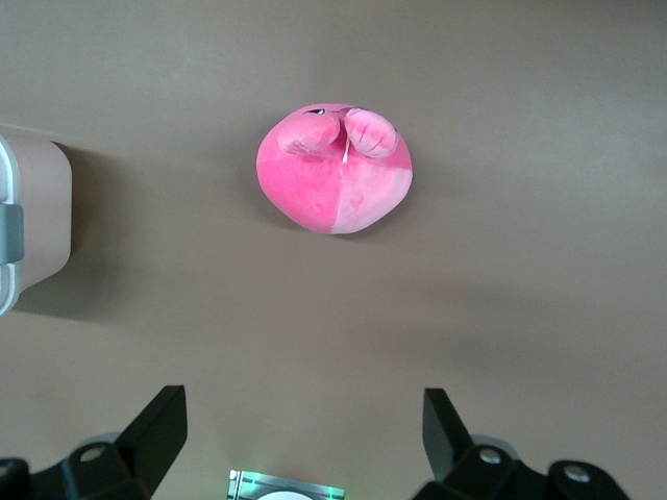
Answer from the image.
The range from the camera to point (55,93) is 55cm.
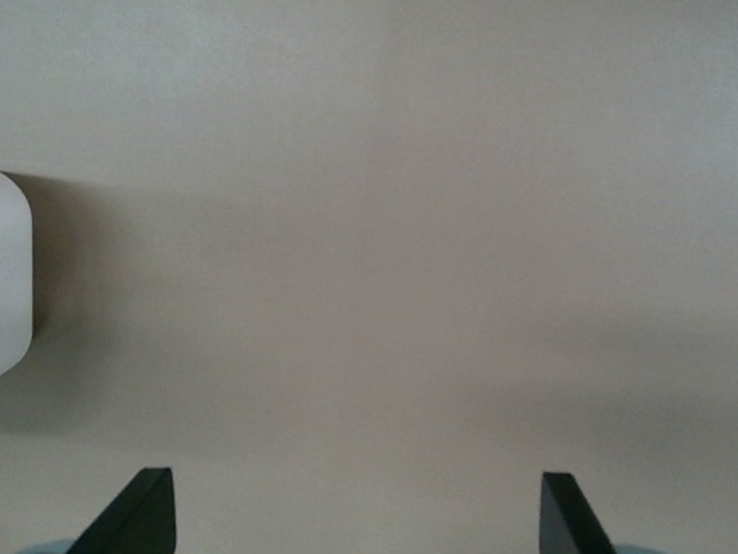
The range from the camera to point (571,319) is 58cm.
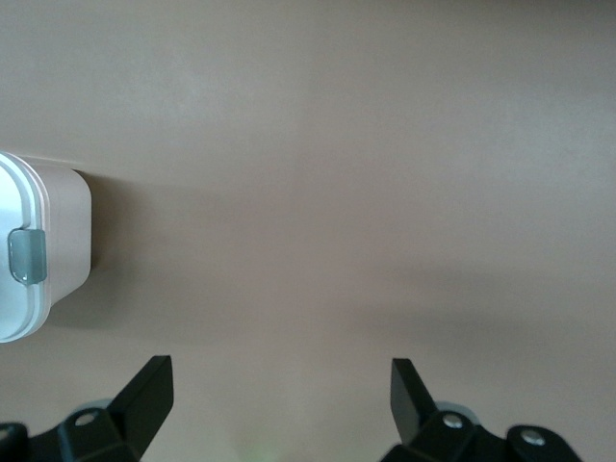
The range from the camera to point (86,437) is 10cm.
